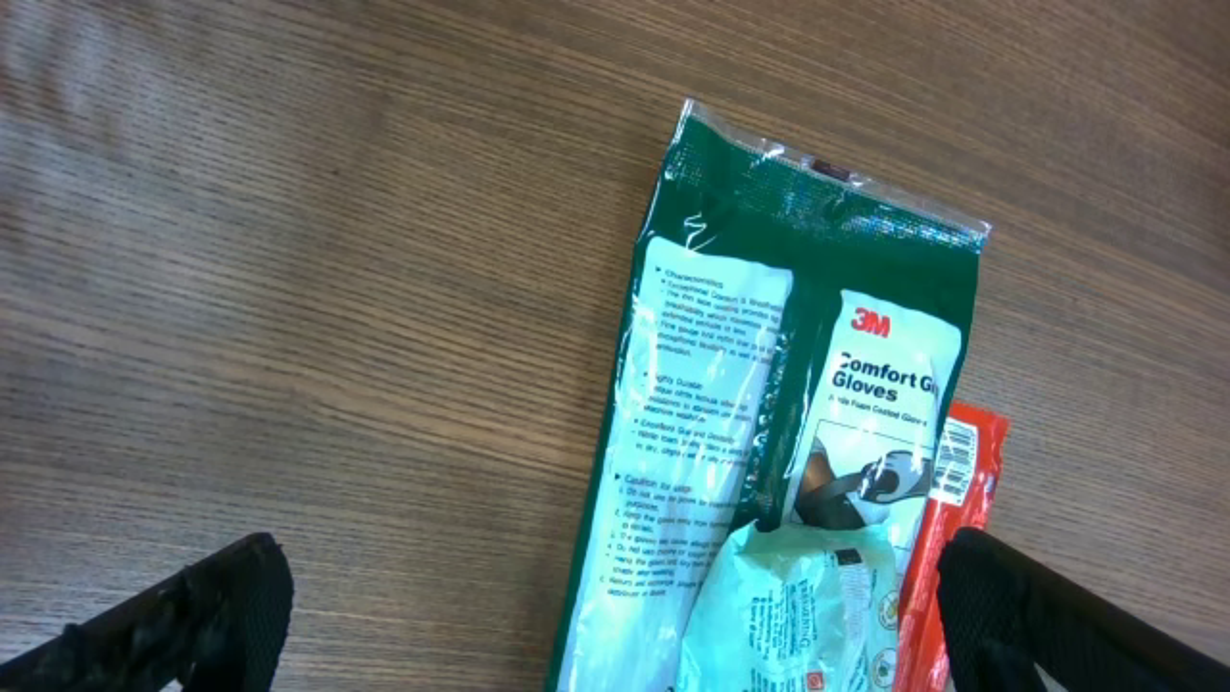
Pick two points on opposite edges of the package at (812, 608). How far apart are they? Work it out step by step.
Actual size ~ 6.0 cm
Edge pixels: (694, 608), (879, 608)
Size in the image = 879 - 694 = 185 px
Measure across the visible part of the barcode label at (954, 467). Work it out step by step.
Actual size ~ 3.0 cm
Edge pixels: (948, 501), (962, 424)
Size in the image = sqrt((962 - 948)**2 + (501 - 424)**2) = 78 px
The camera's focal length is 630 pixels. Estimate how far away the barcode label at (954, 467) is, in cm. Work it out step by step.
Distance from the camera = focal length * actual size / size in the image = 630 * 3.0 / 78 = 24.2 cm
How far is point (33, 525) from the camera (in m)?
0.168
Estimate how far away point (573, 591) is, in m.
0.194
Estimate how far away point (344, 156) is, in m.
0.187
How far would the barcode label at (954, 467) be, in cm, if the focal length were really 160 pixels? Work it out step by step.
Distance from the camera = focal length * actual size / size in the image = 160 * 3.0 / 78 = 6.2 cm
